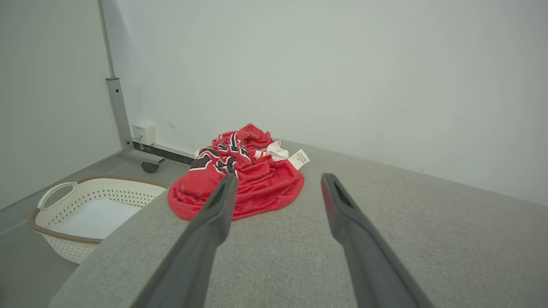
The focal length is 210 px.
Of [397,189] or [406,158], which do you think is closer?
[397,189]

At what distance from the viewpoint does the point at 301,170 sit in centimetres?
37.6

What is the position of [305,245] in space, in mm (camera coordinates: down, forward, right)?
(109, 236, 37)

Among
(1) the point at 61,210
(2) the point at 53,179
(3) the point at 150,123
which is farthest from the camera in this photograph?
(3) the point at 150,123

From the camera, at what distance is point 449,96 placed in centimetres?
59.4

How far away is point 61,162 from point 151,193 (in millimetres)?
344

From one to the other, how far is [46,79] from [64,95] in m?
0.064

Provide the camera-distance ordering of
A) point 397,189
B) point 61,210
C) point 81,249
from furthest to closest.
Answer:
point 61,210 → point 81,249 → point 397,189

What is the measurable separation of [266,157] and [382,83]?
50.0 centimetres

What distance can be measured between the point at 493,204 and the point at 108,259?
1.931ft

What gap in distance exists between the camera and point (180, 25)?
0.745 metres

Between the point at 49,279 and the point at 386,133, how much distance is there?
3.237 ft

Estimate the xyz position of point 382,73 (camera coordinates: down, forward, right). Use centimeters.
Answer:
(-22.2, 62.3, 32.9)

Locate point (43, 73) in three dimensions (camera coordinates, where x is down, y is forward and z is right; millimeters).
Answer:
(-214, 572, -650)

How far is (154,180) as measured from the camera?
85.3 cm

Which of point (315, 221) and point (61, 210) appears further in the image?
point (61, 210)

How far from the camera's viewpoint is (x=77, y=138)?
2.315ft

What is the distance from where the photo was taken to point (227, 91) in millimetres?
792

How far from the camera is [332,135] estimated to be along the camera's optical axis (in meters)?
0.741

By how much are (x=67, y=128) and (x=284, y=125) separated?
720mm

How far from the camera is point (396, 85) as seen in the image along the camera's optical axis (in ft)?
2.049

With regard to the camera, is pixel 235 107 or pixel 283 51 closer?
pixel 283 51

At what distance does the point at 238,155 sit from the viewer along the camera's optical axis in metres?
0.310
